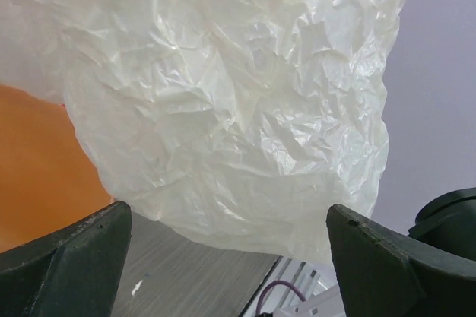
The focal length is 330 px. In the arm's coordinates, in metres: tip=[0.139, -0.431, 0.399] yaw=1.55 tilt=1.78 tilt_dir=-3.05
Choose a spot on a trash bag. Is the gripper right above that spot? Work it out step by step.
Trash bag: pixel (219, 117)
Where the gripper would land: (228, 212)
Gap right in the image ≈ -0.022 m
Gap up in the image ≈ 0.014 m
Image right, in the arm's axes = (cos(yaw), sin(yaw)) = (cos(1.55), sin(1.55)) = (0.021, 1.000)
Image up, in the arm's axes = (-sin(yaw), cos(yaw)) = (-1.000, 0.021)
Move = gap right × image right + gap up × image up = -0.022 × (0.021, 1.000) + 0.014 × (-1.000, 0.021) = (-0.014, -0.022) m
Target = tip + move = (0.139, -0.431) + (-0.014, -0.022) = (0.125, -0.453) m
Distance to move = √((-0.014)² + (-0.022)²) = 0.026 m
Lined up (within 0.02 m)? 0.026 ≥ 0.02, so no
